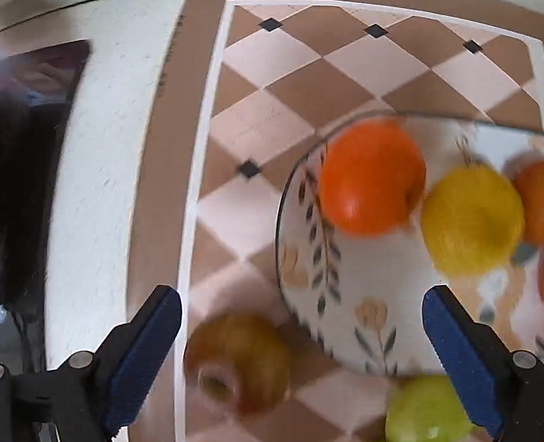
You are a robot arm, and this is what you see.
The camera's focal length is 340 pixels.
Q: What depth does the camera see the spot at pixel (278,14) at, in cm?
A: Somewhere near 24.3 centimeters.
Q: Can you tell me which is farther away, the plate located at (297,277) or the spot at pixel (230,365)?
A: Farther: the plate located at (297,277)
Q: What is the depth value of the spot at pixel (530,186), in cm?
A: Looks like 16.0 centimeters.
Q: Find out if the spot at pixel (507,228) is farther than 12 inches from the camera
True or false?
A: False
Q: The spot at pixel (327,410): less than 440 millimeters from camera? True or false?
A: True
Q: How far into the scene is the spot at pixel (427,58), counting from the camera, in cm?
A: I'd say 22.5 centimeters.
